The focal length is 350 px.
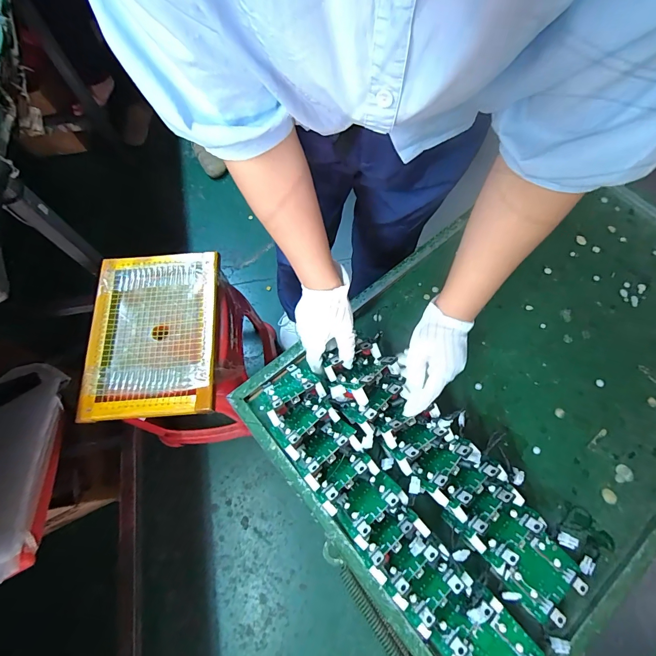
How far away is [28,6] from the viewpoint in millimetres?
975

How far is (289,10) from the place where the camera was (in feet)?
0.688

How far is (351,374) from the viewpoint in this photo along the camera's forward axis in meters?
0.539

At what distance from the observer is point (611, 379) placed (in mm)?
574

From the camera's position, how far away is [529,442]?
539 mm

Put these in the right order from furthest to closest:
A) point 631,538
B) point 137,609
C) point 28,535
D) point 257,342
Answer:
point 257,342 → point 137,609 → point 28,535 → point 631,538

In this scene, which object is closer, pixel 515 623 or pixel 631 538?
pixel 515 623

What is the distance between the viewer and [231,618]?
92.7cm

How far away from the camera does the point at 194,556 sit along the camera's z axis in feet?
3.340

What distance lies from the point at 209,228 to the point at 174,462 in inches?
32.69

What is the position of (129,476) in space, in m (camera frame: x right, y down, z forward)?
(-0.496, 0.372, 0.887)

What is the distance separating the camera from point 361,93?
0.864 ft

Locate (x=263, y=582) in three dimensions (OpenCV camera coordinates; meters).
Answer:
(-0.174, 0.685, 0.955)

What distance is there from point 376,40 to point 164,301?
24.89 inches

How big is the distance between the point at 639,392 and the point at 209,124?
0.716 m

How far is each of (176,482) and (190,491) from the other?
53mm

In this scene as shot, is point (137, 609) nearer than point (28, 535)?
No

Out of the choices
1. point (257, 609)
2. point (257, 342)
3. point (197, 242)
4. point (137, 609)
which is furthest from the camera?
point (197, 242)

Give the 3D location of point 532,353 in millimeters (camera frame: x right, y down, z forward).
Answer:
(342, 42, 593)

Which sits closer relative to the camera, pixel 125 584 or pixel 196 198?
pixel 125 584

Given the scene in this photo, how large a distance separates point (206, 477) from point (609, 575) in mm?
969

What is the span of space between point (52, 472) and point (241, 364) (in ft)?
1.468

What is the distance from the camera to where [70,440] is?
0.849 metres
